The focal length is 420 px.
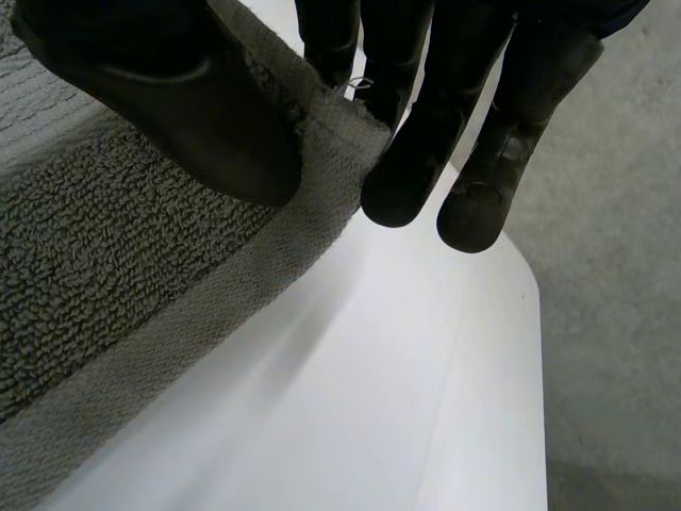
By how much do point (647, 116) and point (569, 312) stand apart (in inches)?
11.02

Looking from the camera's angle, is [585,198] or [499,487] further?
[585,198]

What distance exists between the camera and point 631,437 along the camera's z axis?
2.150 feet

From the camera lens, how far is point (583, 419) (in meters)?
0.678

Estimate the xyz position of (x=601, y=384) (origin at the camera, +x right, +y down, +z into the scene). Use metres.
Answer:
(0.409, 0.205, 0.640)

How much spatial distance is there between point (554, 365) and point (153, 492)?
2.190 ft

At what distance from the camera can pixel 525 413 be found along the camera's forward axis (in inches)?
14.15

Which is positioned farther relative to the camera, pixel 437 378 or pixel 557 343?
pixel 557 343

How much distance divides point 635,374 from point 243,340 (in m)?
0.654

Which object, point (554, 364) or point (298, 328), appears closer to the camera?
point (298, 328)

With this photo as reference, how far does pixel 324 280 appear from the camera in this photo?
0.826 ft

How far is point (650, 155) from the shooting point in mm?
491

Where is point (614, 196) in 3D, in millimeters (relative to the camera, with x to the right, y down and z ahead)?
(351, -70, 524)

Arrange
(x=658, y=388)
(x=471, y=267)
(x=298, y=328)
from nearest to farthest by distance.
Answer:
1. (x=298, y=328)
2. (x=471, y=267)
3. (x=658, y=388)

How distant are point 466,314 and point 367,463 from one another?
19.1 centimetres

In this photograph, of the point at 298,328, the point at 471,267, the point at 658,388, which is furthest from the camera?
the point at 658,388

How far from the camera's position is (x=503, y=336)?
1.325 ft

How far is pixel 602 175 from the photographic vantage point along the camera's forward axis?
51.9 cm

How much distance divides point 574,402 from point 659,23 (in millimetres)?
540

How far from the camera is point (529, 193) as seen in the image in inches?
22.19

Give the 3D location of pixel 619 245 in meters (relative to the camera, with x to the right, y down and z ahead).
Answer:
(0.372, -0.009, 0.546)

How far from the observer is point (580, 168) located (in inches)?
20.71

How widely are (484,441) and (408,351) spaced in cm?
9.2
